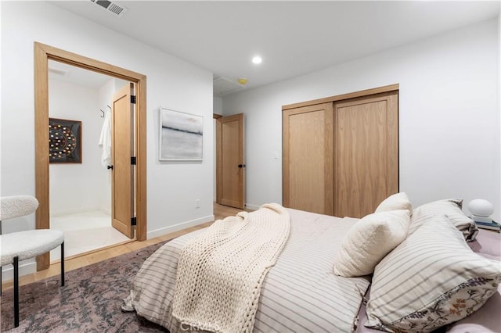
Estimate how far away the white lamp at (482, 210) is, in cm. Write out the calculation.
Endpoints: (468, 210), (494, 210)
True span ≈ 22.6 cm
Apparent span = 494 − 468 = 26 px
Focal length ≈ 210 px
Distance = focal length × true span ÷ apparent span = 210 × 22.6 ÷ 26 = 182.5 cm
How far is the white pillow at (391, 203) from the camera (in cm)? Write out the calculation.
Endpoints: (375, 209), (412, 210)
True span ≈ 24.7 cm
Apparent span = √((412 − 375)² + (210 − 209)²) = 37 px
Distance = focal length × true span ÷ apparent span = 210 × 24.7 ÷ 37 = 140.2 cm
